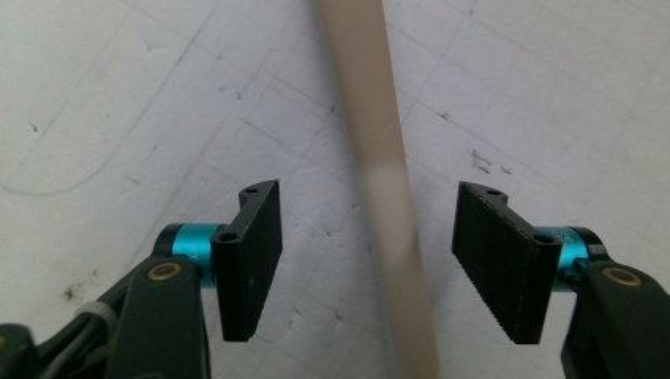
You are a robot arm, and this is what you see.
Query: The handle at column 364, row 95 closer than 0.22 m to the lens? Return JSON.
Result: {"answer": true}
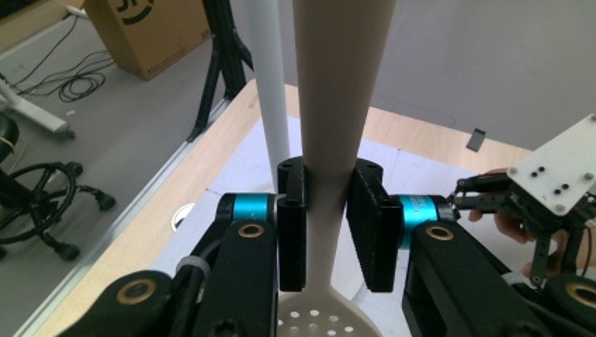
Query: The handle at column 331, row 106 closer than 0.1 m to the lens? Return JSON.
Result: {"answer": true}
